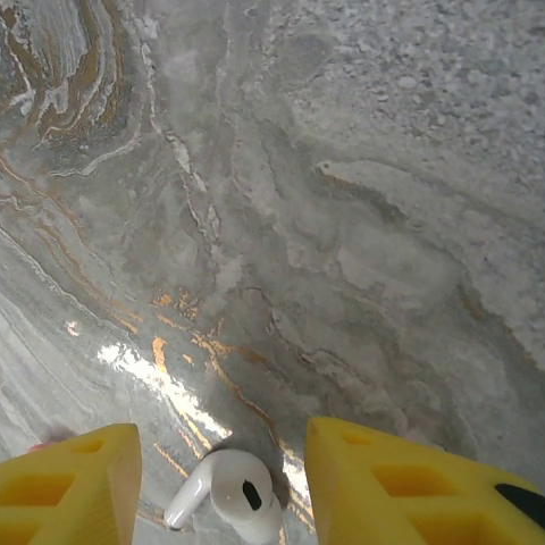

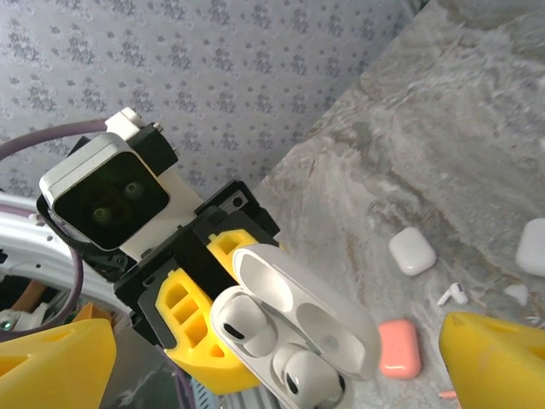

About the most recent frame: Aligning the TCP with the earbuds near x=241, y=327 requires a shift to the left.
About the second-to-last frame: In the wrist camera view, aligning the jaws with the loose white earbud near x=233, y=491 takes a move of 0.003 m right and 0.015 m down.
